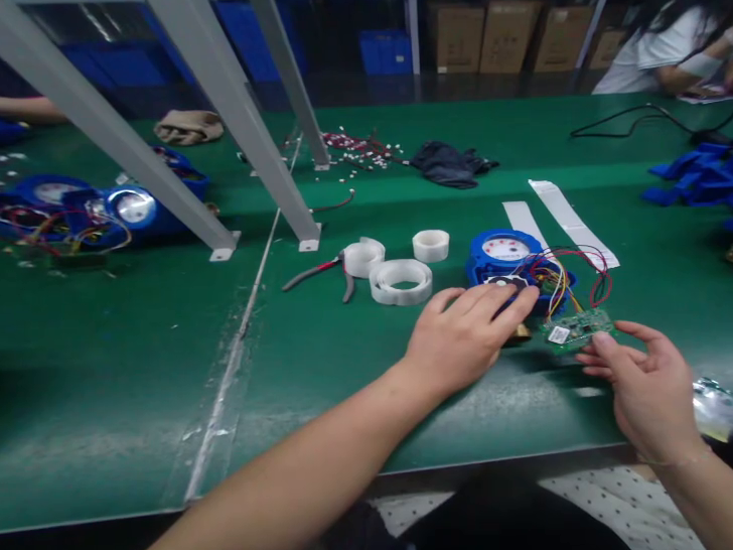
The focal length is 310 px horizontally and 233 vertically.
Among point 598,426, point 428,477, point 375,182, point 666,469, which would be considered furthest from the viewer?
point 375,182

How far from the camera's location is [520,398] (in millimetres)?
301

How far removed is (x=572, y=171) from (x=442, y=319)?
625 millimetres

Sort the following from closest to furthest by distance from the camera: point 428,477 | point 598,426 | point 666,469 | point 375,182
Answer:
point 666,469 < point 598,426 < point 428,477 < point 375,182

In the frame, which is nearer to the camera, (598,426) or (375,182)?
(598,426)

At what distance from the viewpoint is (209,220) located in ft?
1.743

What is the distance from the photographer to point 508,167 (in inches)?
25.81

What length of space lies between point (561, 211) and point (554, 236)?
94mm

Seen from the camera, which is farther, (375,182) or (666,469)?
(375,182)

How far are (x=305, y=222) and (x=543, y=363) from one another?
1.434 ft

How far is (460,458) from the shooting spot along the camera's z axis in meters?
0.276

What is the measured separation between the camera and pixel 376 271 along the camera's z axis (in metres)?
0.424

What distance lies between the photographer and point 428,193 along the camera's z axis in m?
0.626

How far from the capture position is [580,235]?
1.546 feet

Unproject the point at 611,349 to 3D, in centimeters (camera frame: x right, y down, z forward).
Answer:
(22.8, 9.2, 24.8)

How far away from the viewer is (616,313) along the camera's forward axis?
361 mm

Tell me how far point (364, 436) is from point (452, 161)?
63.6 centimetres

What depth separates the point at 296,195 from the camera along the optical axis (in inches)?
19.17

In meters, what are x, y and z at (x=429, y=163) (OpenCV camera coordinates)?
(0.138, -0.311, 0.657)

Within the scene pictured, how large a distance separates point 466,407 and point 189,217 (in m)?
0.492

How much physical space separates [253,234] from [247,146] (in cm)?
23.8

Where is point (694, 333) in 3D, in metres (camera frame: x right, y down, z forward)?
(0.415, 0.099, 0.317)
